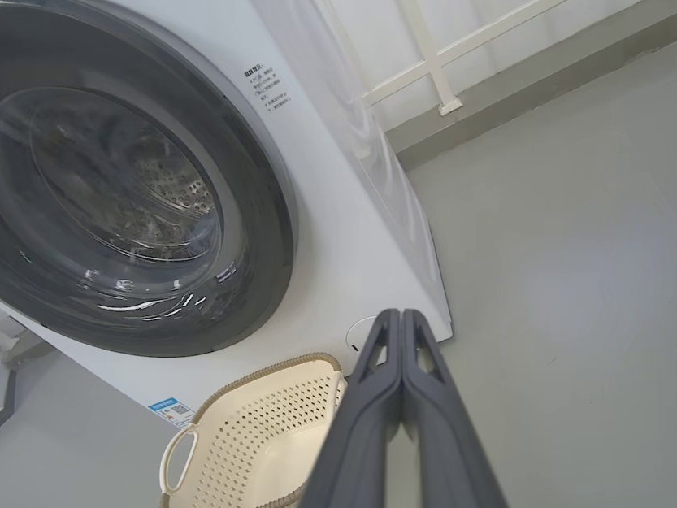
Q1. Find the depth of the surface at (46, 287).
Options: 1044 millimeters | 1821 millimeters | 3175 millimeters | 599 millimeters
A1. 599 millimeters

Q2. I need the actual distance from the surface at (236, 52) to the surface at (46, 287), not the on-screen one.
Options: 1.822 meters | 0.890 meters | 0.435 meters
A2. 0.435 meters

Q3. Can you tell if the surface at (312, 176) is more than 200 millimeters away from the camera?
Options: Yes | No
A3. Yes

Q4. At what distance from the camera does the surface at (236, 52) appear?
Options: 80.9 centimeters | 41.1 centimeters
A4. 41.1 centimeters

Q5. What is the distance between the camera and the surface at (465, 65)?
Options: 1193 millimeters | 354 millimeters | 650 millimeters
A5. 1193 millimeters

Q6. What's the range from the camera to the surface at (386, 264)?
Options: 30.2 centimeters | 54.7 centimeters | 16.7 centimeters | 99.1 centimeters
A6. 54.7 centimeters

